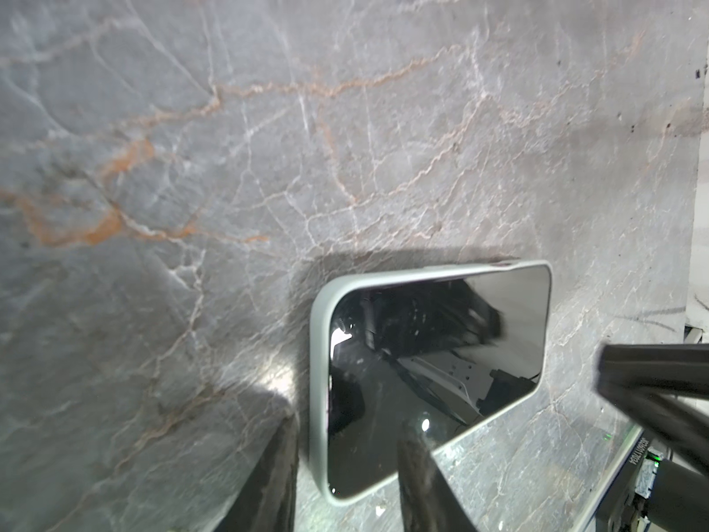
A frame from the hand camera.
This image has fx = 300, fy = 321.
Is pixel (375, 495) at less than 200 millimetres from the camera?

yep

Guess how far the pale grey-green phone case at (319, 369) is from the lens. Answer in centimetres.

Estimated at 9.4 centimetres.

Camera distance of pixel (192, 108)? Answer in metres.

0.075 metres, roughly.

